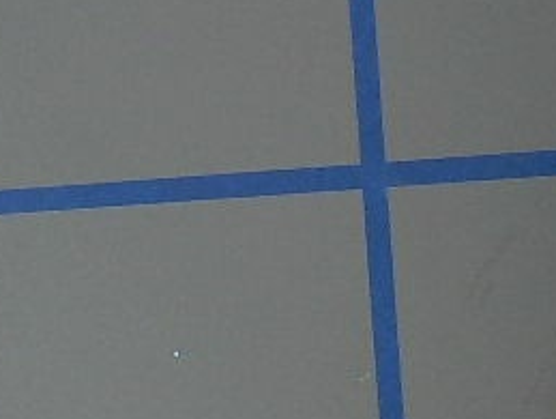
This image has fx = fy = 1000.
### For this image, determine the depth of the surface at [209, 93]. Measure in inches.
15.9 in

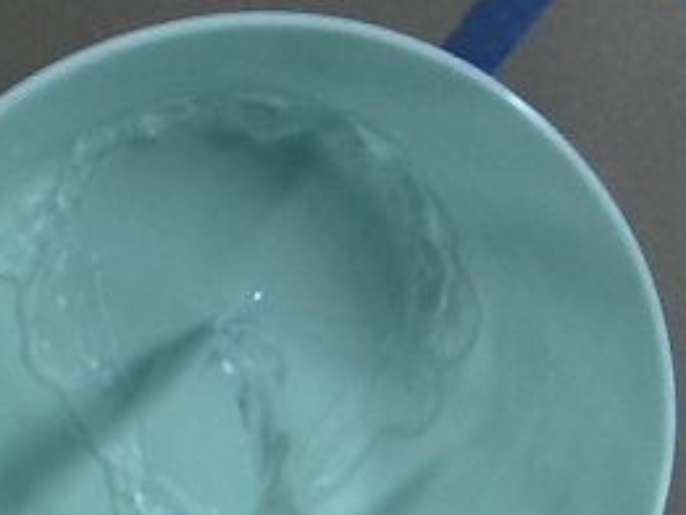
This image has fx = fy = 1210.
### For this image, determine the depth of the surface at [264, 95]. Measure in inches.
7.3 in

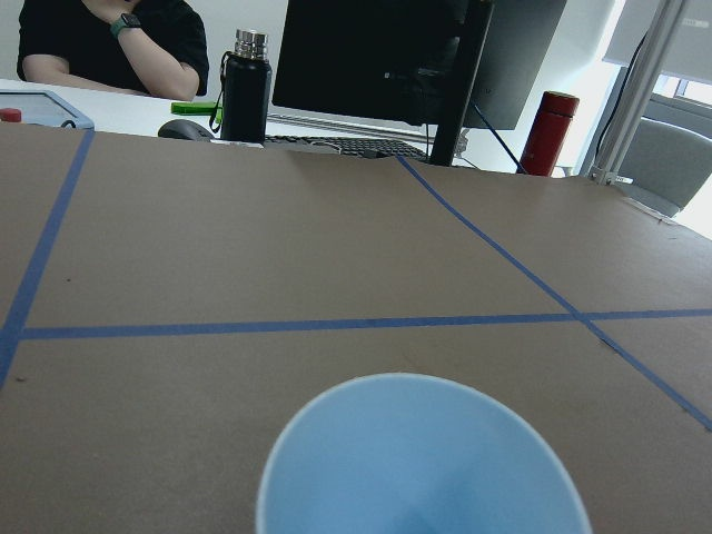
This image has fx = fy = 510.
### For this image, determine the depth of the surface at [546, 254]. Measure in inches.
21.1 in

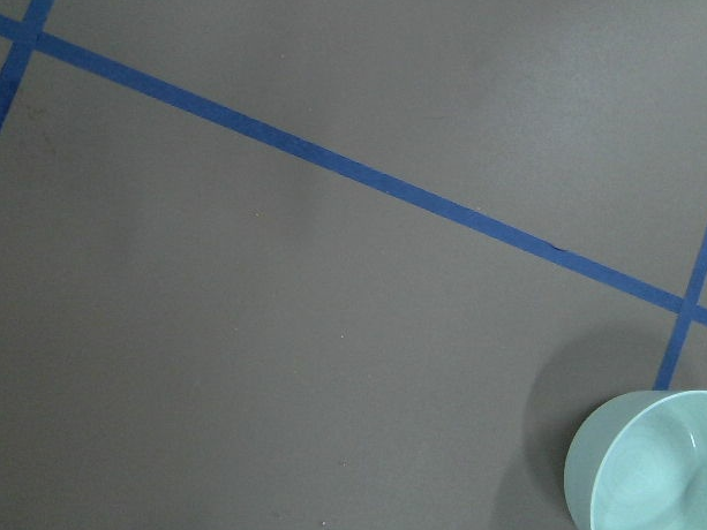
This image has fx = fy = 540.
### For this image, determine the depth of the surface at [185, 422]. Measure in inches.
11.0 in

